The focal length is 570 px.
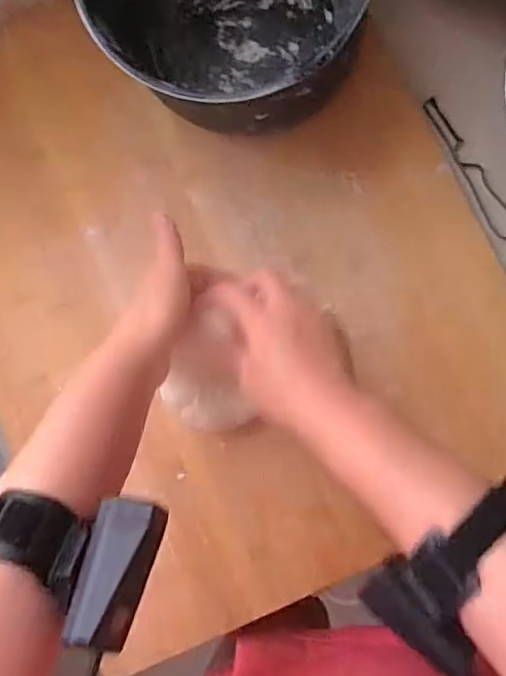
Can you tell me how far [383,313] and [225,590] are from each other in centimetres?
29.2

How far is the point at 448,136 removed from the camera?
0.532 metres

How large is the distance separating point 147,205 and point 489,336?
0.353m

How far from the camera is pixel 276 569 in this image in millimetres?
552

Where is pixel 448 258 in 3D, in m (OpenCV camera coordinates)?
(0.182, -0.075, 0.513)

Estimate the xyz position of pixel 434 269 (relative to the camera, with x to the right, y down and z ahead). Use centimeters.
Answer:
(17.0, -6.5, 51.9)

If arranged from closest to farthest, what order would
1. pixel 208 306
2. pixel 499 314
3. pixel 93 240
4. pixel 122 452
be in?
1. pixel 122 452
2. pixel 208 306
3. pixel 499 314
4. pixel 93 240

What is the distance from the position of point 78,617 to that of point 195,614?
0.924 feet

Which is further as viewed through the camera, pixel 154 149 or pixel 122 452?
pixel 154 149

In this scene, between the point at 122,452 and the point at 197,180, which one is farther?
the point at 197,180

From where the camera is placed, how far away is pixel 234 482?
22.31 inches

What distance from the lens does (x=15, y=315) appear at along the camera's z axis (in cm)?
60.2

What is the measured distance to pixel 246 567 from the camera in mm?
557

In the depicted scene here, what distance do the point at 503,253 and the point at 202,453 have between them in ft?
1.147

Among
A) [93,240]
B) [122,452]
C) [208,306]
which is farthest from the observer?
[93,240]

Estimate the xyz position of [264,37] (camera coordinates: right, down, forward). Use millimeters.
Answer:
(11, -299, 544)

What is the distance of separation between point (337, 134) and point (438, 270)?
0.160 metres

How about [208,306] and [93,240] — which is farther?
[93,240]

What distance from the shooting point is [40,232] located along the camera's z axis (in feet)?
1.953

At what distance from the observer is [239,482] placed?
56.6 centimetres

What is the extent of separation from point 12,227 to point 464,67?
0.477 metres

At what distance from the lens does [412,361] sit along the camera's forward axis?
0.534 m

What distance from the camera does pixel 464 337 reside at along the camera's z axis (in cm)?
52.1
